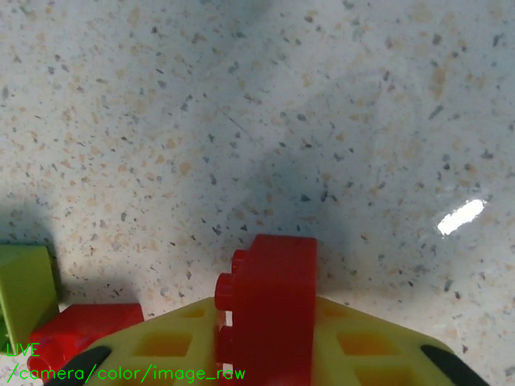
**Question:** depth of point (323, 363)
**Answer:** 62 millimetres

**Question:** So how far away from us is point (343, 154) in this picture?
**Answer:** 91 millimetres

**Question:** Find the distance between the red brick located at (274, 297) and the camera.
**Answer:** 72 millimetres

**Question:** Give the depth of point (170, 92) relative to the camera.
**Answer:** 97 millimetres

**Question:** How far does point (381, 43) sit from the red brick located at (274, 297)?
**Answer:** 70 millimetres

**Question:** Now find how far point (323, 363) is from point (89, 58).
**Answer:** 109 millimetres

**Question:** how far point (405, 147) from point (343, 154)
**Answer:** 17 millimetres

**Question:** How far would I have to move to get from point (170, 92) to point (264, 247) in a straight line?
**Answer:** 55 millimetres

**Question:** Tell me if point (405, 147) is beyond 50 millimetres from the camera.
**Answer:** Yes

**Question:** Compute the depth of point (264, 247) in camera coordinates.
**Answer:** 90 millimetres

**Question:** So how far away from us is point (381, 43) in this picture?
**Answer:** 83 millimetres

